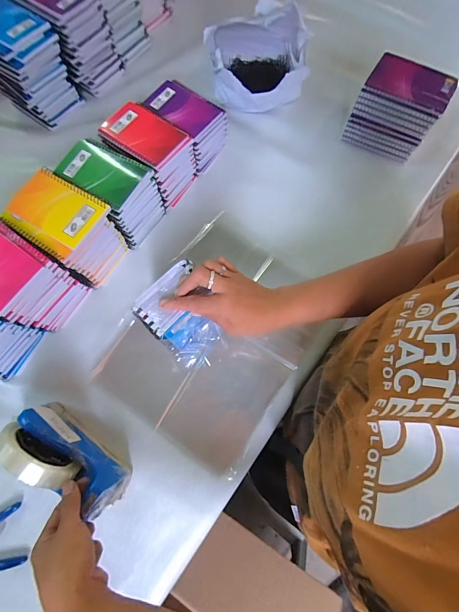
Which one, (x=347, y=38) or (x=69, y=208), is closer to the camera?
(x=69, y=208)

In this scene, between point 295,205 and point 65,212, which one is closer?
point 65,212

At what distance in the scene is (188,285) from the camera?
1.096 feet

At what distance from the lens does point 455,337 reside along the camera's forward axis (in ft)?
0.68

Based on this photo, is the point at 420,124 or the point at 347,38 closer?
the point at 420,124

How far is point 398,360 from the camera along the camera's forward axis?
0.24m

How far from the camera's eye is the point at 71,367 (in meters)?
0.46

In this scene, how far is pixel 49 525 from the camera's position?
31.4cm

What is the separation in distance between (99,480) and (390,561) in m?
0.30

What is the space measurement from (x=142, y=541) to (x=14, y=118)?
2.660 feet

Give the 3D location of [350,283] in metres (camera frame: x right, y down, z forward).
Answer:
(0.142, -0.027, 0.354)

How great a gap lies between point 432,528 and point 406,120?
0.57 m

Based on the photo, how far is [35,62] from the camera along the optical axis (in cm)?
48.9

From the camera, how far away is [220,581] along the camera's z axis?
50.7cm

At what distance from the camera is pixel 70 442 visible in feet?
1.24

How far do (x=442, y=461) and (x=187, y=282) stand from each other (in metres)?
0.26

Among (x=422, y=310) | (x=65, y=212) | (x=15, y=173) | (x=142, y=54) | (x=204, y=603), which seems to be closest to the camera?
(x=422, y=310)

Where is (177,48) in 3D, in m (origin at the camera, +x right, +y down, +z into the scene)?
(-0.135, -0.661, 0.747)

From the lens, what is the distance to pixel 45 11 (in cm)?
49.4

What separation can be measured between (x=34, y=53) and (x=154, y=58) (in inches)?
12.61

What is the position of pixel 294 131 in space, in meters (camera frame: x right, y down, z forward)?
(0.128, -0.347, 0.591)

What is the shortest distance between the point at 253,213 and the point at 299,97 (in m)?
0.29

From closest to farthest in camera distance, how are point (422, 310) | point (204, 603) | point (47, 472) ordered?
point (422, 310), point (47, 472), point (204, 603)
